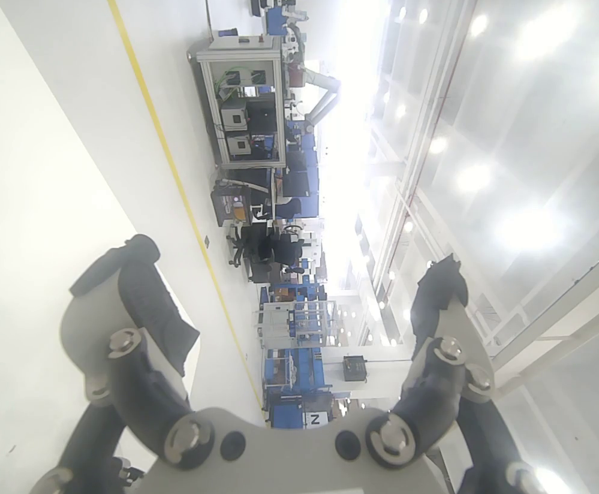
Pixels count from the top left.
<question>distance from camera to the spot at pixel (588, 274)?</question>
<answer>3.16m.</answer>
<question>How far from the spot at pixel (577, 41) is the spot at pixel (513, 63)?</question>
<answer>0.81m.</answer>
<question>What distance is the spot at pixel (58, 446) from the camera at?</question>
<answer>0.36m.</answer>
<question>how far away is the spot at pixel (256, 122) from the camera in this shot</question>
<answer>3.21m.</answer>
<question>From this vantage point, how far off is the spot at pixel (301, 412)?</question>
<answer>5.69m.</answer>
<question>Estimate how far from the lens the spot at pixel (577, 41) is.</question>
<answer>3.08m.</answer>
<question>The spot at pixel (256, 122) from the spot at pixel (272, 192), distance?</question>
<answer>0.82m.</answer>
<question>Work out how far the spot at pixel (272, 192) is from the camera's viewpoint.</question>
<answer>3.37m.</answer>
